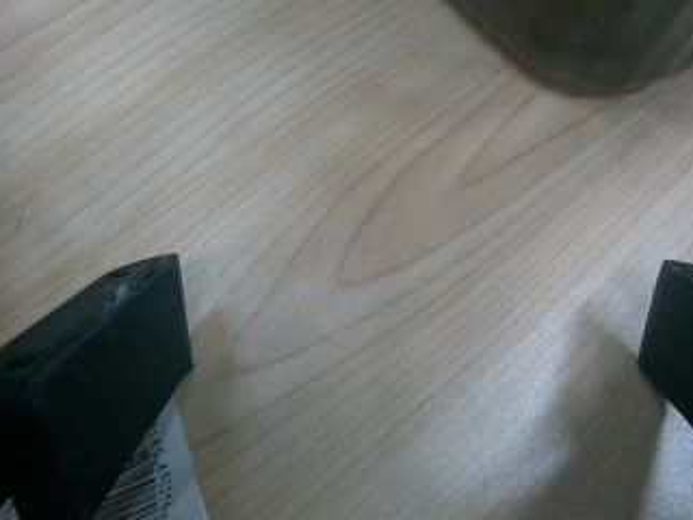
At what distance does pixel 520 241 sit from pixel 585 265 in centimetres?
1.5

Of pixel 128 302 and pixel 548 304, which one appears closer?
pixel 128 302

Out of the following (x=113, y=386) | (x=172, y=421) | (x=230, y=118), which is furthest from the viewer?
(x=230, y=118)

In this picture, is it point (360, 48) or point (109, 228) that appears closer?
point (109, 228)

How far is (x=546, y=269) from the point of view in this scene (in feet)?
0.335

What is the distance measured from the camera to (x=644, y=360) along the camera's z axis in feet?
0.299

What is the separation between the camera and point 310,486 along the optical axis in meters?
0.086

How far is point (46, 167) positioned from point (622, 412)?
0.142 metres

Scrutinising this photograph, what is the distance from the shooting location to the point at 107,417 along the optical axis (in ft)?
0.218

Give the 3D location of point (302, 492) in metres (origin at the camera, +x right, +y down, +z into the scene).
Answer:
(-0.008, 0.043, 0.086)

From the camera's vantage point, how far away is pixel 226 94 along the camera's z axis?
12.7cm

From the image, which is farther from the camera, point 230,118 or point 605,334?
point 230,118

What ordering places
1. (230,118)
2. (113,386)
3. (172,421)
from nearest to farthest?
1. (113,386)
2. (172,421)
3. (230,118)

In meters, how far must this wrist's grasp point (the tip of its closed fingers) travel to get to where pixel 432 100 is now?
0.052

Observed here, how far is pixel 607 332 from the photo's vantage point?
0.314 feet

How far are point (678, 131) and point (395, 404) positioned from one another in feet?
0.332

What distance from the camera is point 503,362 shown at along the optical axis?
0.094 metres

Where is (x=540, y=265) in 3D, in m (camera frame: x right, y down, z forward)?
(0.043, 0.001, 0.103)

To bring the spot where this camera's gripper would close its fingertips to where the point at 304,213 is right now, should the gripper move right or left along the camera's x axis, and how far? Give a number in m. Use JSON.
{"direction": "left", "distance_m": 0.025}

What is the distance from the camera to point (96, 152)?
0.396 ft

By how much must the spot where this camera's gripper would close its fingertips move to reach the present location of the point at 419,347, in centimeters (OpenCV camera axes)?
(0.0, 1.0, -1.7)

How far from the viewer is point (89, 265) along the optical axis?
0.108 meters

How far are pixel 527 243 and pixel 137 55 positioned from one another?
0.118 m

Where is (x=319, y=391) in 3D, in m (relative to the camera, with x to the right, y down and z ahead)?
(-0.005, 0.026, 0.093)

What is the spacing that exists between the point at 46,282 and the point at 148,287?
46 millimetres

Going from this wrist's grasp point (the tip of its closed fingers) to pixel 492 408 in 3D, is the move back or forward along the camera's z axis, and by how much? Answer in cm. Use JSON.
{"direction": "back", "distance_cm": 2.2}
